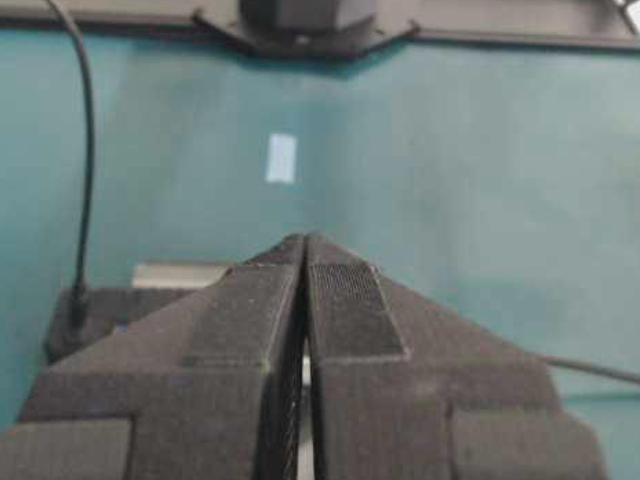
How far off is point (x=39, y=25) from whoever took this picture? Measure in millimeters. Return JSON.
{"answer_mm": 743}
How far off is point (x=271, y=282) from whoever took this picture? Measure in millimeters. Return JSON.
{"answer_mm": 99}
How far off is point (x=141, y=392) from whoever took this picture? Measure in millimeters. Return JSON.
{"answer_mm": 68}
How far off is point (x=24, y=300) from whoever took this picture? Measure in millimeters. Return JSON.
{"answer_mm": 495}
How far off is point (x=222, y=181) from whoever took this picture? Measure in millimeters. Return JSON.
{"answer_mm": 589}
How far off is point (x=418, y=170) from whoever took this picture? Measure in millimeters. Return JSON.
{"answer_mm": 609}
